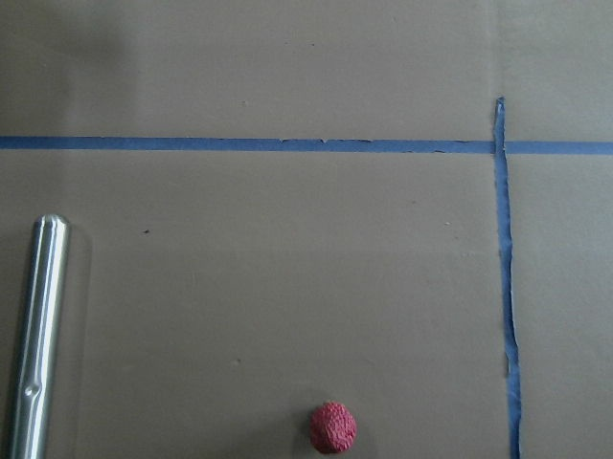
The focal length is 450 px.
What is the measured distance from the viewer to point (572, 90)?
34.3cm

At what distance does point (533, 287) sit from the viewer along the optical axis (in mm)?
322

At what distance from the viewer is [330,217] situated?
32.8 centimetres

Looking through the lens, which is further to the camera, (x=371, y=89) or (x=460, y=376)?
(x=371, y=89)

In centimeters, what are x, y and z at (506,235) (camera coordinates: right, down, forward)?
(14.6, 0.3, 32.8)

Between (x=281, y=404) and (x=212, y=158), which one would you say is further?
(x=212, y=158)

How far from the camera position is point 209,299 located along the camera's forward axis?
0.320 m

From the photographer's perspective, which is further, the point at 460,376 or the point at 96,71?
the point at 96,71

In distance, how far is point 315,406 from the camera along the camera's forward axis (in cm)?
31.0

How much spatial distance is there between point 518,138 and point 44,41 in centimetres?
37.3

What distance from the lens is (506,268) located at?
0.324 meters

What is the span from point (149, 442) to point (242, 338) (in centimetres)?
9.4

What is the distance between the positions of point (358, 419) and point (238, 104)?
0.805ft

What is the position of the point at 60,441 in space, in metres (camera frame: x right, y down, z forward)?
(-0.169, 0.144, 0.304)

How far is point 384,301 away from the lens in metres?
0.320

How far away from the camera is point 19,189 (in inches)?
12.94

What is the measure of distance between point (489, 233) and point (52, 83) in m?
0.349

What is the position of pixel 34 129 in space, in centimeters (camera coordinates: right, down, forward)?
(-20.6, -7.8, 33.5)

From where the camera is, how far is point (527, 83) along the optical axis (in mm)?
344

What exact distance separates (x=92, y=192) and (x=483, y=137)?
11.62 inches

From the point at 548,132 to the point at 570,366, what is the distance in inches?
6.82
